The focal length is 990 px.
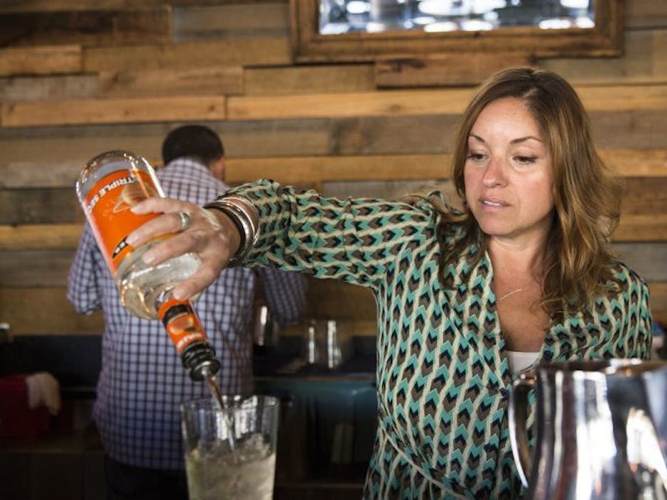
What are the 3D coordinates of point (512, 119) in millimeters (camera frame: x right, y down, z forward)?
(297, -216, 1627)

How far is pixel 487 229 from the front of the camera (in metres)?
1.60

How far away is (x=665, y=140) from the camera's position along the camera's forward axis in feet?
10.8

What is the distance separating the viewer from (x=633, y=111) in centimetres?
329

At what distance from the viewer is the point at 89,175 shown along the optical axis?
1.25 m

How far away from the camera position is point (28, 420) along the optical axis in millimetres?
3306

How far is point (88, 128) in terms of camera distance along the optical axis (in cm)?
363

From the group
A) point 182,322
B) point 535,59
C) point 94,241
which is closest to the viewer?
point 182,322

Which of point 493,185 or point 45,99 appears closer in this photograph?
point 493,185

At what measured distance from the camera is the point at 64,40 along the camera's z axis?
143 inches

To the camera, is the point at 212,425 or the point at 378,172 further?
the point at 378,172

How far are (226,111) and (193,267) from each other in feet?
7.79

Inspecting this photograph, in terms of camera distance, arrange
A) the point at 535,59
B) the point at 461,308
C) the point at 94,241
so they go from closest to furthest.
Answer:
the point at 461,308, the point at 94,241, the point at 535,59

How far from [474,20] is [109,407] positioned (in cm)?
168

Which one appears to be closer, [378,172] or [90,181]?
[90,181]

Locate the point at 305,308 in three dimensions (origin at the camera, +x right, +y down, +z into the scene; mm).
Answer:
(-97, 206, 3487)

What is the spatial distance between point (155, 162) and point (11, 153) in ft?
1.80

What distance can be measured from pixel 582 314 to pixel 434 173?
188cm

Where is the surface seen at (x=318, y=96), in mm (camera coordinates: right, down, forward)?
(-51, -534, 3455)

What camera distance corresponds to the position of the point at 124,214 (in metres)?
1.08

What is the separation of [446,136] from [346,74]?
1.34 feet

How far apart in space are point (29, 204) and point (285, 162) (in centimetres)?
96

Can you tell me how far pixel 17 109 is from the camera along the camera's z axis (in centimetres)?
367
